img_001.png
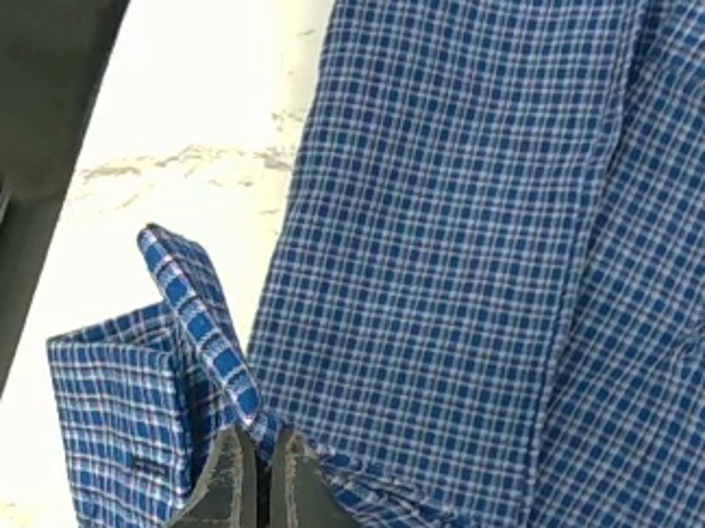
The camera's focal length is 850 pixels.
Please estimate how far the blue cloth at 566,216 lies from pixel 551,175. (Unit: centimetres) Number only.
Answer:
1.6
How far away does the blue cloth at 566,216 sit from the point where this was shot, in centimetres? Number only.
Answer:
29.4
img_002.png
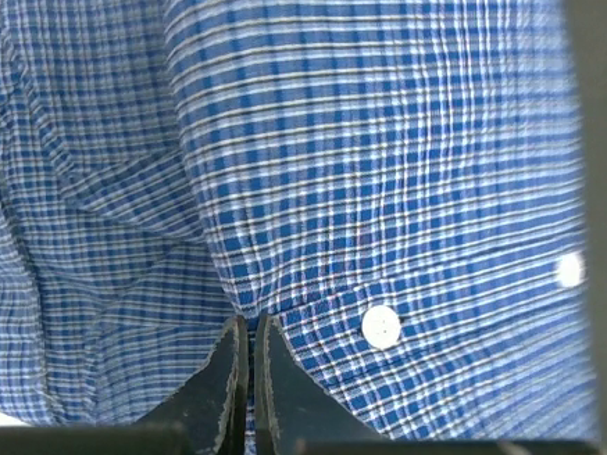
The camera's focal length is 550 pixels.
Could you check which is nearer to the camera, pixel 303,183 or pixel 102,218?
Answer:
pixel 303,183
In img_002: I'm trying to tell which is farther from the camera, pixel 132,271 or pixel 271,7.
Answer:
pixel 132,271
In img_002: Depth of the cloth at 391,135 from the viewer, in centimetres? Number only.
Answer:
19.6
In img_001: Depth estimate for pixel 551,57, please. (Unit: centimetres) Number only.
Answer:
31.3
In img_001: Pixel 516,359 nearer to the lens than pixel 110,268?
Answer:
Yes
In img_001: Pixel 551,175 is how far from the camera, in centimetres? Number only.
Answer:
30.1
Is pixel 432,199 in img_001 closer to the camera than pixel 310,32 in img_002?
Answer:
No
